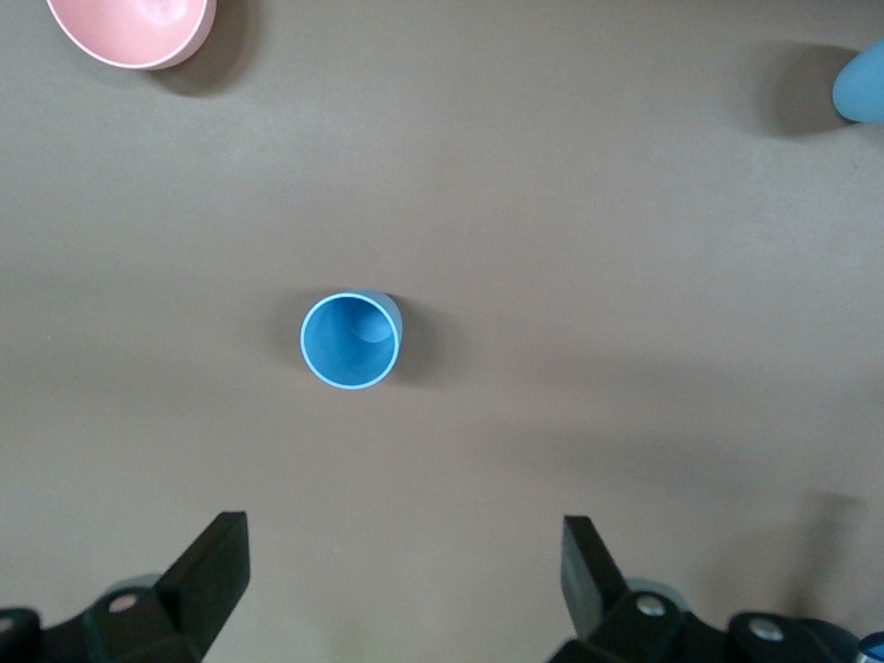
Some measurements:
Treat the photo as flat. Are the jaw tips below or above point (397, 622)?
Above
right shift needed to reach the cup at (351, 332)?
No
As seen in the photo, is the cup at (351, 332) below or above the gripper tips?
Above
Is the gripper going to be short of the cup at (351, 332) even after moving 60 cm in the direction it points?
No
